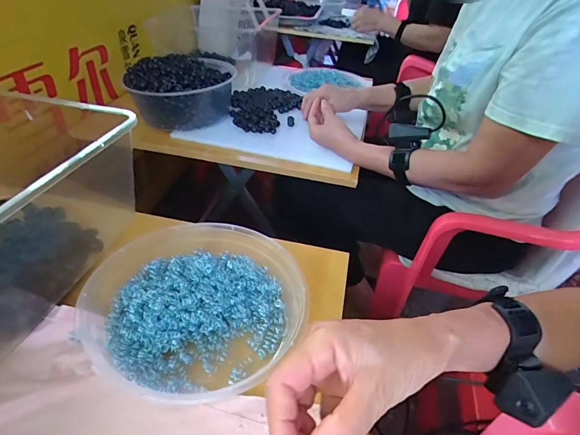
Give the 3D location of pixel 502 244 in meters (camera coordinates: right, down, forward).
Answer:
(0.386, 0.049, 0.666)

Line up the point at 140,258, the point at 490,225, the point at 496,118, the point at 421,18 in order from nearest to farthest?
the point at 140,258, the point at 496,118, the point at 490,225, the point at 421,18

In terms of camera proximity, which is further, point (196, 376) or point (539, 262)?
point (539, 262)

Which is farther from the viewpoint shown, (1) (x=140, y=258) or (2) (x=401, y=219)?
(2) (x=401, y=219)

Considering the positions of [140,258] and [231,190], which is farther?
[231,190]

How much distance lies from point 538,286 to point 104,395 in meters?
0.702

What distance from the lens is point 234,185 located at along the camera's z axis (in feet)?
3.173

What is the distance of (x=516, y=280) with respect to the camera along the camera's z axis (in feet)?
2.245

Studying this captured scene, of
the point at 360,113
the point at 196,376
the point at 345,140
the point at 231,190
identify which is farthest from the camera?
the point at 231,190

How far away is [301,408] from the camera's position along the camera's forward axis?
0.797ft

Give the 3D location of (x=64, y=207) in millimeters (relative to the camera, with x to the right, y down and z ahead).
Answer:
(-290, -13, 473)

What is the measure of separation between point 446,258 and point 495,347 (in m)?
0.437

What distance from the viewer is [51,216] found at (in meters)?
0.451

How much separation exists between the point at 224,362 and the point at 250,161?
44.7 centimetres

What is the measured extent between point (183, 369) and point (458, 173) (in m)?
0.483

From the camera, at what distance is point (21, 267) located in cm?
37.1

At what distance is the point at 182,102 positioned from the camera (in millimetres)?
704

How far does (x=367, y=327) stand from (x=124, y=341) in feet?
0.715

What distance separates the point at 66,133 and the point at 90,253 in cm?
47.7

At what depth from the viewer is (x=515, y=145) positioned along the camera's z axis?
1.669ft

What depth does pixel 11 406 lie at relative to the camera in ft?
0.944

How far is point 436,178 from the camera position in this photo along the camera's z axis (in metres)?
0.599

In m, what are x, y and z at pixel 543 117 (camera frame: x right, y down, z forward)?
(0.316, -0.125, 0.459)
